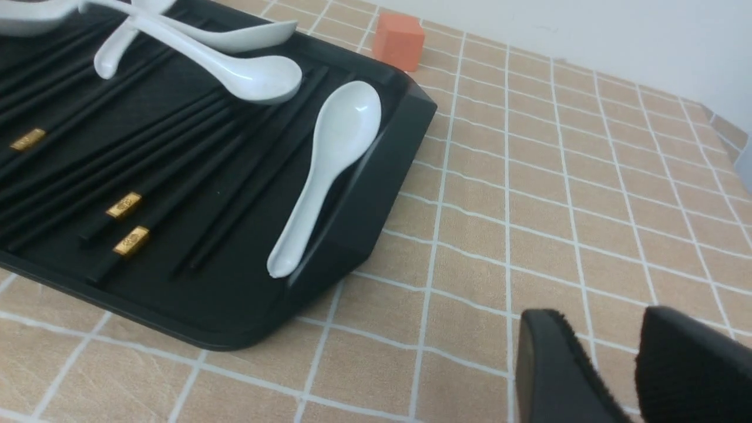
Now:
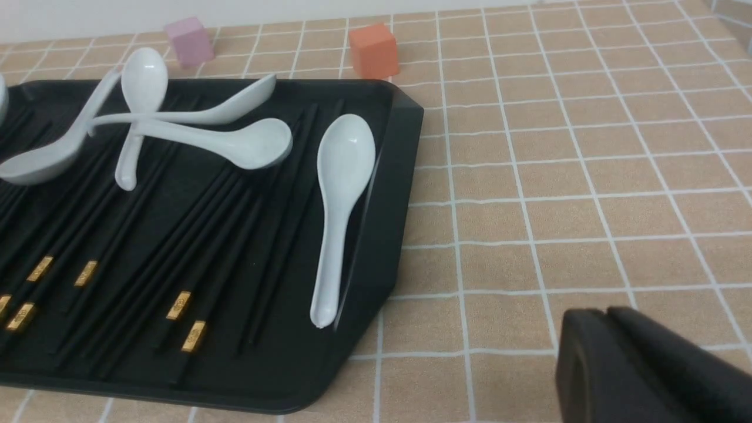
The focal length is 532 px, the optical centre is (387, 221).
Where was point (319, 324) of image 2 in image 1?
[274, 273]
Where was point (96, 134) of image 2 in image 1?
[86, 13]
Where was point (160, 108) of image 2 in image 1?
[164, 12]
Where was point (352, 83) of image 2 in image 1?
[369, 61]
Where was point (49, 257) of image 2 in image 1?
out of view
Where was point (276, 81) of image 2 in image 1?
[294, 30]
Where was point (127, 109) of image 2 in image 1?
[128, 2]
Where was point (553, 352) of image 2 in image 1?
[507, 375]
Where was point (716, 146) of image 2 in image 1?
[694, 238]
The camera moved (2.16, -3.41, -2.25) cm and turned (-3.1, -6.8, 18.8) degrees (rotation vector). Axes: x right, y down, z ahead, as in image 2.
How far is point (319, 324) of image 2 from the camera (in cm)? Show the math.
Same point in image 1: (274, 273)
Lens distortion: small
With the camera's turn undone = (274, 273) rotated by (3.1, 6.8, -18.8) degrees = (356, 267)
Disparity in y = 267 - 324 = -57 px
Pixels from centre = 267 - 221 = 46 px
Depth = (focal length * move down - pixels from centre * move ahead) / disparity = (532 * (-3.41) - 46 * (-2.25)) / (-57) = (-1814.12 - (-103.5)) / (-57) = -1710.62 / (-57) = 30.0 cm
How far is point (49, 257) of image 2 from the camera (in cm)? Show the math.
Same point in image 1: out of view, so can't triangulate
Depth by eye: about 35.2 cm
